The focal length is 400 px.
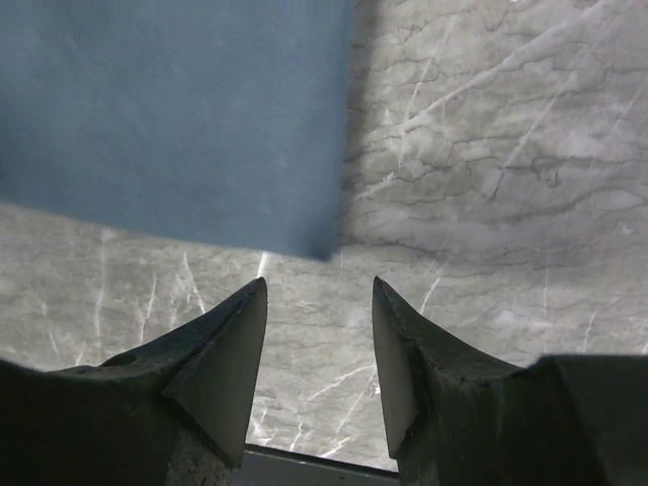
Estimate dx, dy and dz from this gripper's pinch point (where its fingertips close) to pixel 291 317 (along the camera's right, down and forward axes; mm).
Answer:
(-15, 20, 51)

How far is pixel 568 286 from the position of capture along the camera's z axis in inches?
6.28

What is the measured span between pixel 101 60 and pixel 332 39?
9.3cm

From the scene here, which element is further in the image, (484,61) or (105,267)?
(105,267)

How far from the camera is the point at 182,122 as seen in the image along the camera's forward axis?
0.161 m

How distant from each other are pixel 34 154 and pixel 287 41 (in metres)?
0.135

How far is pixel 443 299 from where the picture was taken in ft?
0.576

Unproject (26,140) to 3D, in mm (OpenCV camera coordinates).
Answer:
(-140, -46, 180)

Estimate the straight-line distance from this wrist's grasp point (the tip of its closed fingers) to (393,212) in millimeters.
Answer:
44

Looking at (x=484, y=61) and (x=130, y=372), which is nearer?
(x=130, y=372)

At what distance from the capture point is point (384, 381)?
0.112 metres

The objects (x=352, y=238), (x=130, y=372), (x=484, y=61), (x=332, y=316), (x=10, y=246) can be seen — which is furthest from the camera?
(x=10, y=246)

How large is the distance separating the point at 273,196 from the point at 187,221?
0.152 feet

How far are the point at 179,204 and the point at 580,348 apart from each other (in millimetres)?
190

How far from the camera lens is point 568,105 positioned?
5.07 inches

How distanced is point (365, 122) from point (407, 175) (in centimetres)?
2.6

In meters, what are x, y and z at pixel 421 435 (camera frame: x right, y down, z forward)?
(0.015, 0.032, 0.066)

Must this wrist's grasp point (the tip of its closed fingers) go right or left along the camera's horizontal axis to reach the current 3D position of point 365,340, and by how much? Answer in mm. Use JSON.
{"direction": "right", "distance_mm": 22}

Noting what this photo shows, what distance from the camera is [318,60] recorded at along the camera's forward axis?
138 mm

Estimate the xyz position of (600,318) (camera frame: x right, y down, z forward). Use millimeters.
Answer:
(112, 32, 164)

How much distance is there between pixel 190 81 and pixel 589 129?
143 mm

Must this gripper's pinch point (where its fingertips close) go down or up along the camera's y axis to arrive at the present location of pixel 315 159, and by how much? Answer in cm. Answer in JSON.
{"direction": "up", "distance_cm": 5.1}

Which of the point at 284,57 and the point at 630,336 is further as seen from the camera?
the point at 630,336

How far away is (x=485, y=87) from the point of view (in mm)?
131

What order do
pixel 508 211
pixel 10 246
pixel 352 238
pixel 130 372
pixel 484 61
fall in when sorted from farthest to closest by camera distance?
pixel 10 246, pixel 352 238, pixel 508 211, pixel 484 61, pixel 130 372

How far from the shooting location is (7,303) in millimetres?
248

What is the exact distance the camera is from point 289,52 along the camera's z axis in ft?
0.454
